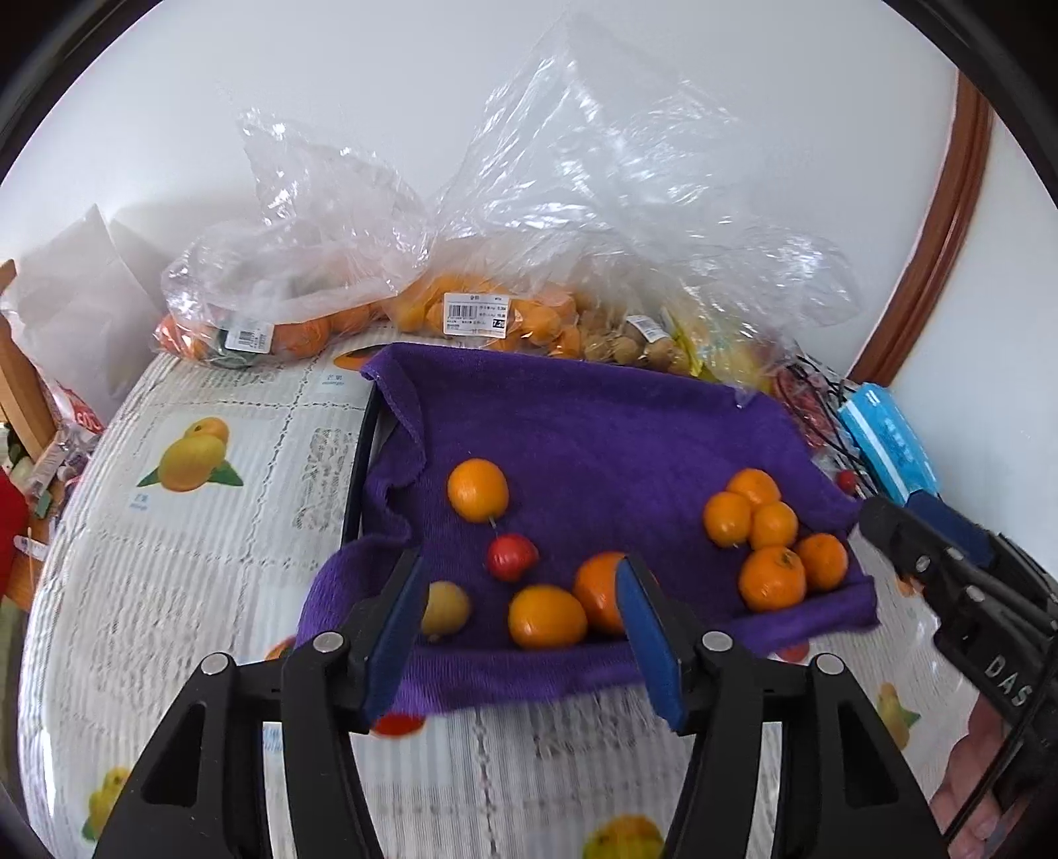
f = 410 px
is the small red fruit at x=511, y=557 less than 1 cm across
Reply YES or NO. NO
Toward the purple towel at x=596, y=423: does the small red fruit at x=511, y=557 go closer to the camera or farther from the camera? farther
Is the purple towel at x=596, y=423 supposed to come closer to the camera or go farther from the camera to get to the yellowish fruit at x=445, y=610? closer
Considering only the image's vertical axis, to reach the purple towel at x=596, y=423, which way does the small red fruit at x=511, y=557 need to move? up
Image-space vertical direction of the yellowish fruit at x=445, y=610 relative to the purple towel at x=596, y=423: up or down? down
